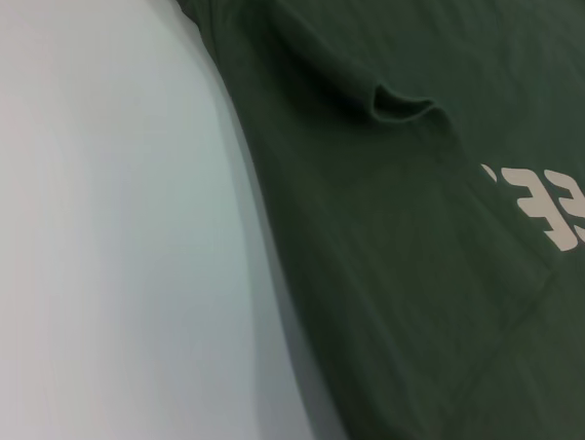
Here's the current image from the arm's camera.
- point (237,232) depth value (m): 0.235
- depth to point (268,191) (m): 0.252
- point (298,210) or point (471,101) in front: point (298,210)
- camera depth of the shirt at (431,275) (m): 0.271
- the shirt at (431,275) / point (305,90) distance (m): 0.104
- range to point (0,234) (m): 0.188
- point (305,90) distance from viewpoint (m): 0.296
